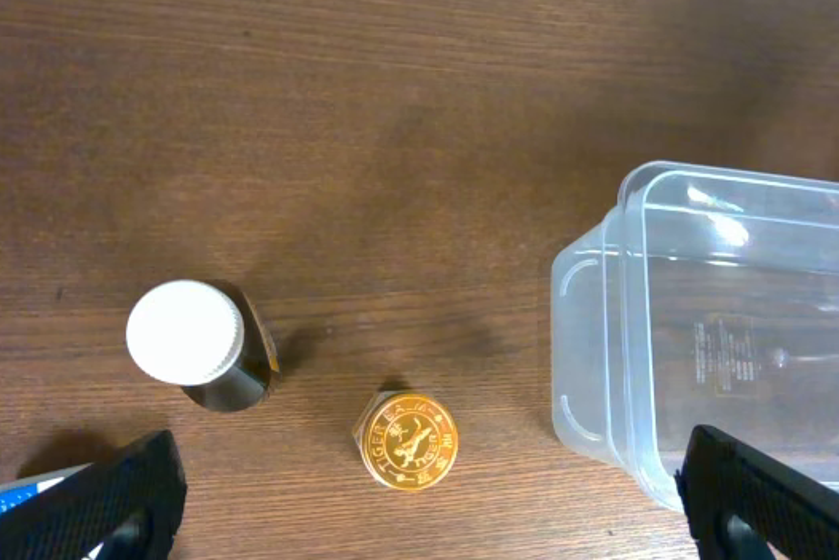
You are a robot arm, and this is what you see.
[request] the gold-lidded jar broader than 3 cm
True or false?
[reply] true
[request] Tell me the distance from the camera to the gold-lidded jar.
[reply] Roughly 21.0 cm.
